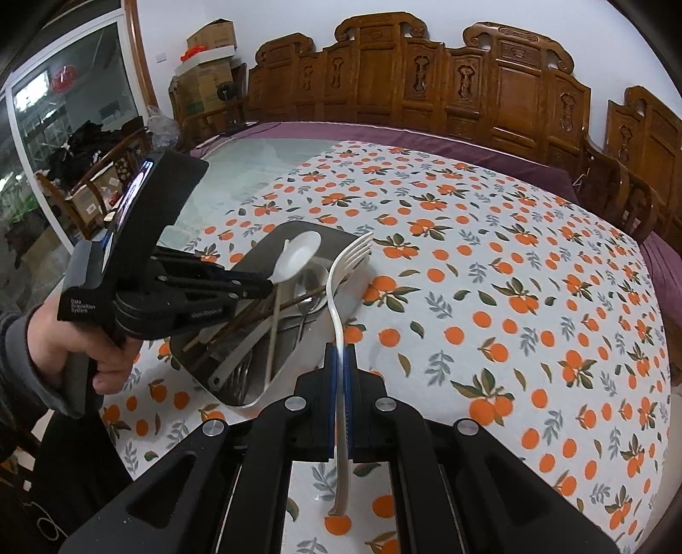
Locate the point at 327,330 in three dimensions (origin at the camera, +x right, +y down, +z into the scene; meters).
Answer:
(-0.011, 0.037, 0.228)

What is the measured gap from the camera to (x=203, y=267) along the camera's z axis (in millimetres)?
202

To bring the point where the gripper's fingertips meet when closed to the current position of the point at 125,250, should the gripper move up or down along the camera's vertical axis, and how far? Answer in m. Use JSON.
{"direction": "up", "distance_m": 0.056}

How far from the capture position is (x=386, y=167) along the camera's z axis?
51.5 centimetres

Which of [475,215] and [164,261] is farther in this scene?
[475,215]

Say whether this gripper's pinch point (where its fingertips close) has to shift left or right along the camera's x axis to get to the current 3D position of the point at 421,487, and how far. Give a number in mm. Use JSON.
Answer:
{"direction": "right", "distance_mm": 18}

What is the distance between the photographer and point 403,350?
0.797ft

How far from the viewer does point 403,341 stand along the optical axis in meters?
0.249

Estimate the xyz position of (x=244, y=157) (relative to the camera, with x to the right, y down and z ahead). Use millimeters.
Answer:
(-290, -398, 695)

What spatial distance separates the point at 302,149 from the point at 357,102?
2.649ft

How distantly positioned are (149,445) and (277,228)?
29.6 cm

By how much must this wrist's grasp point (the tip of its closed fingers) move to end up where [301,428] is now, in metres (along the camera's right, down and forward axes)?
(-0.013, 0.008, -0.056)

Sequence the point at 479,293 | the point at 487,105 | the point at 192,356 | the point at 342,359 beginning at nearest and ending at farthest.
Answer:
the point at 342,359, the point at 192,356, the point at 479,293, the point at 487,105

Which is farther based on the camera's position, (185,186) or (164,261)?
(164,261)

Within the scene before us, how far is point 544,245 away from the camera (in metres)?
0.319

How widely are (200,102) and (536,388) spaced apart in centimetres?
219.1

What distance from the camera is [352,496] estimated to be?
15.9cm

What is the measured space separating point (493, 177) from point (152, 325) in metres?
0.629

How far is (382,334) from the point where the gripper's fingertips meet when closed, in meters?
0.135

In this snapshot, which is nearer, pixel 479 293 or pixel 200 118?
pixel 479 293

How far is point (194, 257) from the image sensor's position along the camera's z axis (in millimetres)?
210

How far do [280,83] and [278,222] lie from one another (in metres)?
1.571

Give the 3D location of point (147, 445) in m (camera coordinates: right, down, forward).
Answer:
(-0.204, 0.168, 0.184)

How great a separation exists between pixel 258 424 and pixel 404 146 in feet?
3.503

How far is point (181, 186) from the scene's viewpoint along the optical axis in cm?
11.2

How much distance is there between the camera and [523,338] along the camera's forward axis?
230 millimetres

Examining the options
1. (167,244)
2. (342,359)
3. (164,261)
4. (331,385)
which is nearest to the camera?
(331,385)
